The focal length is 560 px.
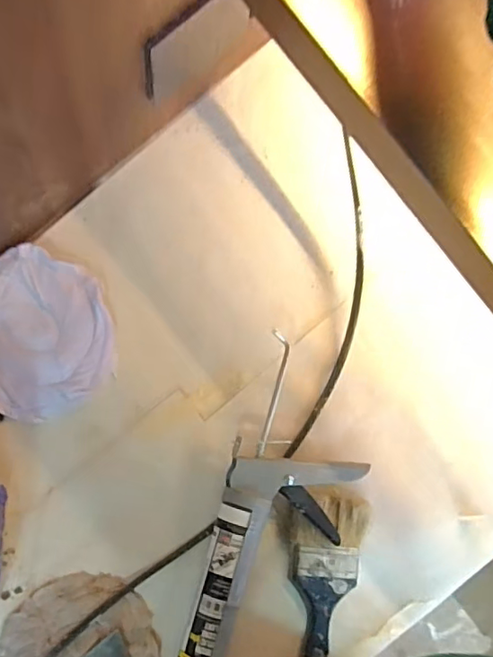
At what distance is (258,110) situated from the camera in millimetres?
696

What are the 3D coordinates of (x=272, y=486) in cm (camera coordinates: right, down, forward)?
(2.7, 16.9, 57.1)

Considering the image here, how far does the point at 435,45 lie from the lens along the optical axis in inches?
18.57

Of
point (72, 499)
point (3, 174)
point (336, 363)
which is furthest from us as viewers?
point (336, 363)

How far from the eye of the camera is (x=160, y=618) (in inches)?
22.15

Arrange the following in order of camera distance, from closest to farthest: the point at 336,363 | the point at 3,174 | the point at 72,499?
1. the point at 3,174
2. the point at 72,499
3. the point at 336,363

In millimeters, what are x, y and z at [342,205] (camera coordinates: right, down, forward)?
(99, -120, 682)

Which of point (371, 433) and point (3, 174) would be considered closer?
point (3, 174)

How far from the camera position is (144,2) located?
50.7 cm

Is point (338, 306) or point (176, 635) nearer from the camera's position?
point (176, 635)

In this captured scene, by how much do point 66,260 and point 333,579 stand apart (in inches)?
17.84

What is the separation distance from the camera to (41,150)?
544 mm

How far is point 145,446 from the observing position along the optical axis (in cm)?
60.8

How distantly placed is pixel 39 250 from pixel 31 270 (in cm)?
2.4

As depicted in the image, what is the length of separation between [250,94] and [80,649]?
629mm

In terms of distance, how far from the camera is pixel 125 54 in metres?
0.538

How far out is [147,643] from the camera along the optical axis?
54.4 cm

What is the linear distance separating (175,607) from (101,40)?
0.533 metres

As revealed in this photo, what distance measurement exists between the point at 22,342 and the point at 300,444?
0.323 m

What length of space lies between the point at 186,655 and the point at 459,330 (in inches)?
18.08

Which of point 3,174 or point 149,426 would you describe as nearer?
point 3,174

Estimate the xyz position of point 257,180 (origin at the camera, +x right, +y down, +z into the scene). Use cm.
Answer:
(0.6, -14.9, 68.8)

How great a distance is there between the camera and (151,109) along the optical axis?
0.633m
